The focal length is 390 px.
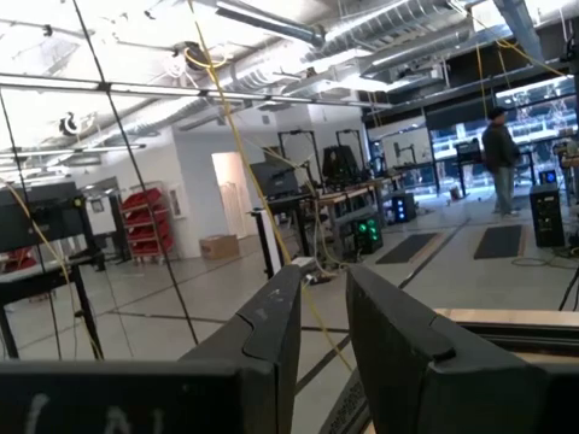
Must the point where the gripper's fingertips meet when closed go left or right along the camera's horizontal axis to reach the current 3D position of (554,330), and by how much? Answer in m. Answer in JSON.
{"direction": "right", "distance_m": 0.447}

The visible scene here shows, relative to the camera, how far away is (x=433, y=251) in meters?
4.126

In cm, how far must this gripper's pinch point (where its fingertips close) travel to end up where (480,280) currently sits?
338.6

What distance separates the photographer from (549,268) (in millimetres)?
3036

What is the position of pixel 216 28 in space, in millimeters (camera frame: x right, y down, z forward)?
(-767, -1977, 4081)

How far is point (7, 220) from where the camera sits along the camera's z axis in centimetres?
226.3

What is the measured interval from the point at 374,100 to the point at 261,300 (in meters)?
6.286

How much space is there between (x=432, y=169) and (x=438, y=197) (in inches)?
16.24

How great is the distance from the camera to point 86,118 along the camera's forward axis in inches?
199.38

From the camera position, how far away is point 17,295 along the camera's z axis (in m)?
2.221

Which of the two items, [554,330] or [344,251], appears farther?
[344,251]

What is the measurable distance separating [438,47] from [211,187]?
12.182 ft

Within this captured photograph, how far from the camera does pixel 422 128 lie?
5591 mm

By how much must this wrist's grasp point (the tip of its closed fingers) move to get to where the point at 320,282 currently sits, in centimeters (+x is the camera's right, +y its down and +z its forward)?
(30.8, 66.4, 395.0)

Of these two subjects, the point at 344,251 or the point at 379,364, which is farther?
the point at 344,251

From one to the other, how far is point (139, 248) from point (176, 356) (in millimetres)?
3322

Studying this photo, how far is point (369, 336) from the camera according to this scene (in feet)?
0.272

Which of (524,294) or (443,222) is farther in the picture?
(443,222)

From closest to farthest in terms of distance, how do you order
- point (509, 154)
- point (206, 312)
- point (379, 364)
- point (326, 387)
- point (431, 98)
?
point (379, 364)
point (326, 387)
point (206, 312)
point (509, 154)
point (431, 98)

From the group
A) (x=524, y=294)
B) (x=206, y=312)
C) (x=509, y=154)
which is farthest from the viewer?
(x=509, y=154)

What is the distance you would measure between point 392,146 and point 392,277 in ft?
8.971

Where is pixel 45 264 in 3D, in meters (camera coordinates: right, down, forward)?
(-1.507, 0.294, 2.367)

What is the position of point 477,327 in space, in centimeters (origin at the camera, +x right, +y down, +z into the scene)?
(35.7, 21.0, 74.0)

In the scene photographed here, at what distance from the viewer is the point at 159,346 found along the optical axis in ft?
10.063

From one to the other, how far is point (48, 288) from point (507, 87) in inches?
224.39

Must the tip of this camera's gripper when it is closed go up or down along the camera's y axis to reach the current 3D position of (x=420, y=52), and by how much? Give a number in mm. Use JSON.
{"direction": "up", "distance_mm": 2078}

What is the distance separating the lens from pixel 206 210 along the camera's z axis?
606.8cm
